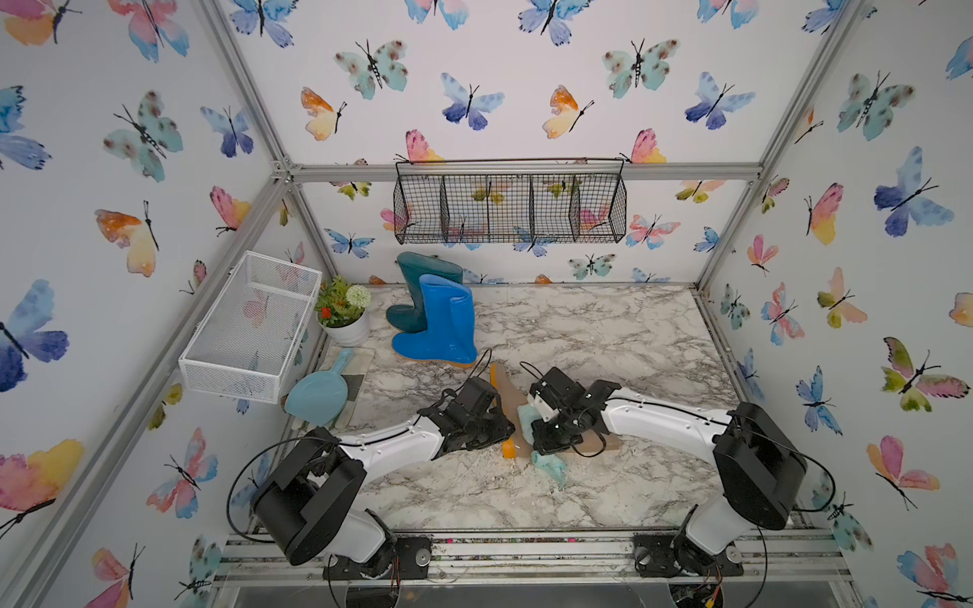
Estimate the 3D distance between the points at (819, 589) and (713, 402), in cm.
39.5
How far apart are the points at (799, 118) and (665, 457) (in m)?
0.81
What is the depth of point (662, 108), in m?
0.85
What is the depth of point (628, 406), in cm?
58.2
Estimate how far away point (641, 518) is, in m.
0.81
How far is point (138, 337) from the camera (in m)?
0.61
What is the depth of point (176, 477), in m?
0.67
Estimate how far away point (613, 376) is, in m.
1.02
